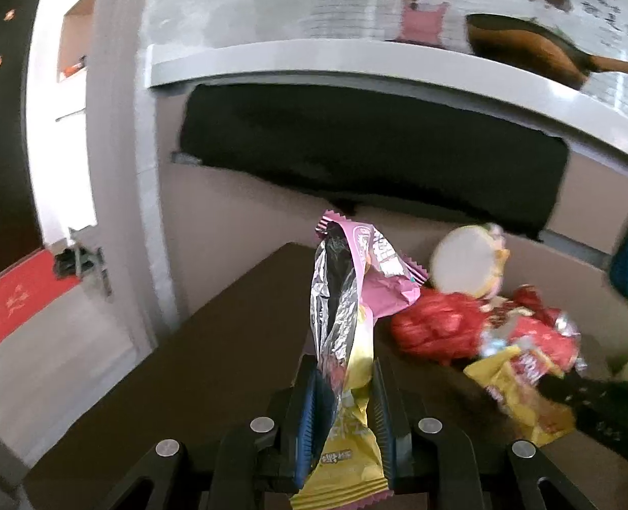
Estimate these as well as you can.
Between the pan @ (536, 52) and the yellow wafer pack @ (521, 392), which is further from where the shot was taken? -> the pan
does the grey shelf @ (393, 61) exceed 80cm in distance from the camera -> nope
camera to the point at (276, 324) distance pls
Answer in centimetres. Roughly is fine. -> about 35cm
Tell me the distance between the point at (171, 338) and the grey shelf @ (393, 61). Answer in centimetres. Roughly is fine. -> about 43cm
